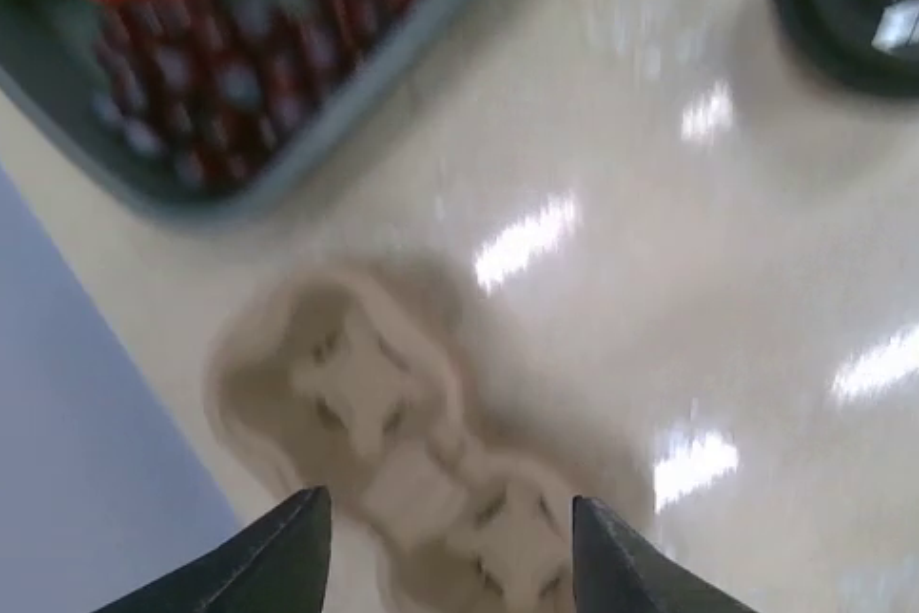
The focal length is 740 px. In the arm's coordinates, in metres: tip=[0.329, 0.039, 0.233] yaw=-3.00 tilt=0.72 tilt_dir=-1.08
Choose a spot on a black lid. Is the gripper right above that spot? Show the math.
Black lid: pixel (910, 8)
Where the gripper would land: (599, 358)
Gap right in the picture ≈ 0.099 m
Gap up in the picture ≈ 0.117 m
Picture right, in the arm's axes = (cos(yaw), sin(yaw)) = (cos(-3.00), sin(-3.00)) = (-0.990, -0.141)
Picture up, in the arm's axes = (-sin(yaw), cos(yaw)) = (0.141, -0.990)
Move = gap right · picture right + gap up · picture up = 0.099 · (-0.990, -0.141) + 0.117 · (0.141, -0.990) = (-0.082, -0.130) m
Target = tip + move = (0.329, 0.039) + (-0.082, -0.130) = (0.247, -0.091) m
Distance to move = √((-0.082)² + (-0.130)²) = 0.154 m
Lined up (within 0.02 m)? 0.154 ≥ 0.02, so no
